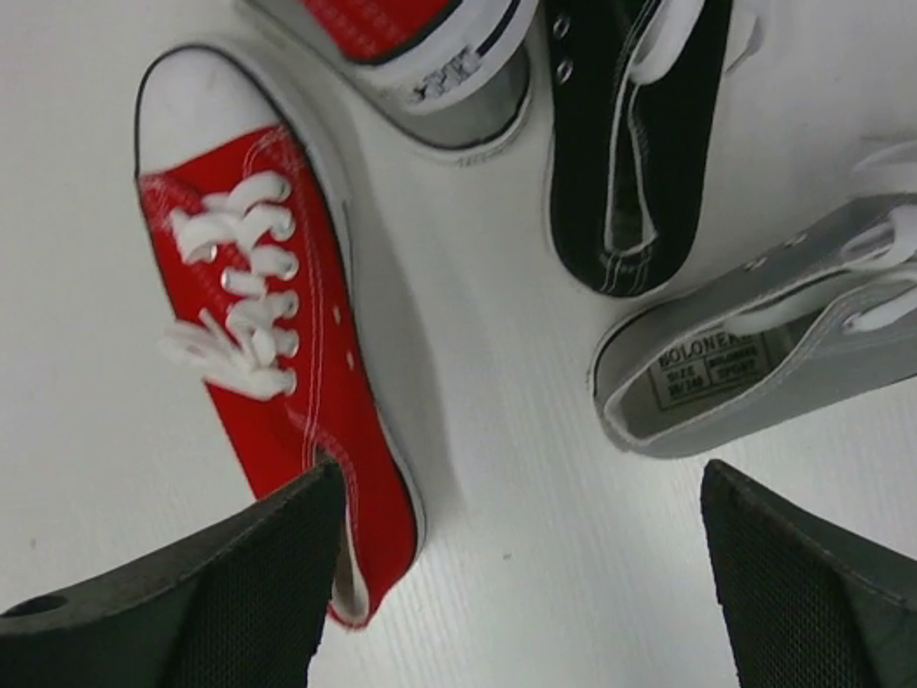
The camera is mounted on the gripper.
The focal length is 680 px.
If this photo were flipped left to right, which half would the red shoe at (238, 170) appear in, right or left?
right
Which sits closer to the frame's left border: the black sneaker at (638, 28) or the red shoe at (238, 170)?
the red shoe
Reading the photo as a north-up map, which of the red shoe at (238, 170) or the black sneaker at (638, 28) would you reach first when walking in from its southern edge?
the red shoe
Which side, right or left, should the arm veer to deliberately nudge the black sneaker at (638, 28)?
right
